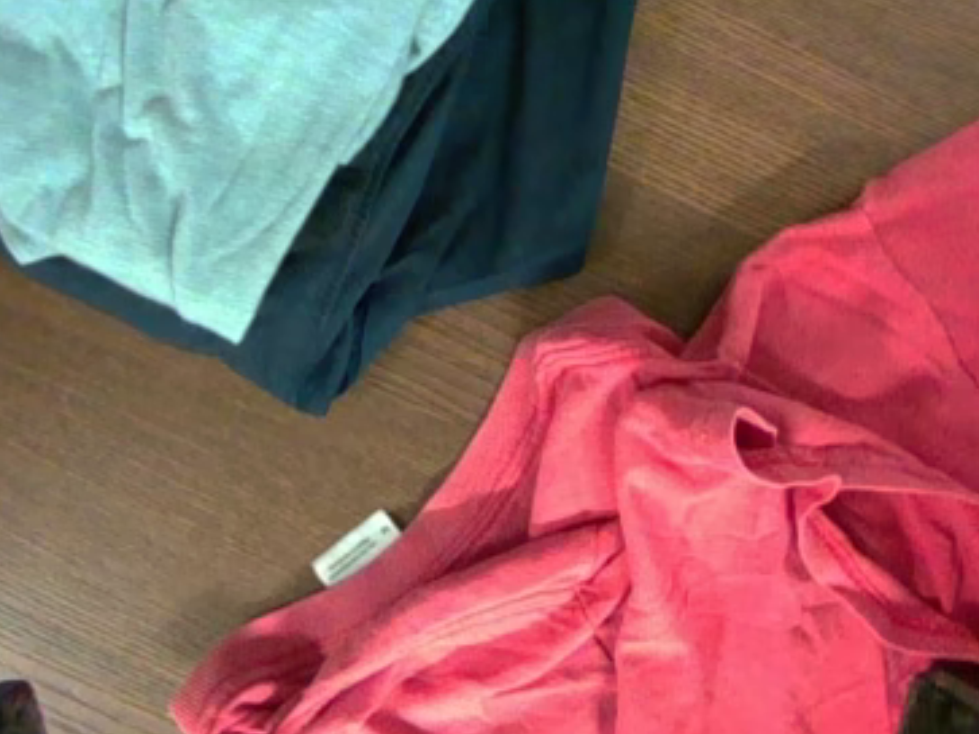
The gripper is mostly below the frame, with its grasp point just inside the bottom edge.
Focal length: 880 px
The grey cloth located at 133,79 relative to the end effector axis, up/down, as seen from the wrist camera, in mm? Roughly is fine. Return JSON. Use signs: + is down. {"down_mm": -50}
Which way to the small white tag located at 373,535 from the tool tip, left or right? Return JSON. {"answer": "left"}
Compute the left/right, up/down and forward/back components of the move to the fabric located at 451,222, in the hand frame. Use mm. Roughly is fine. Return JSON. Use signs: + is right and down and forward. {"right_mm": -10, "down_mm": -3, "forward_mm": 214}
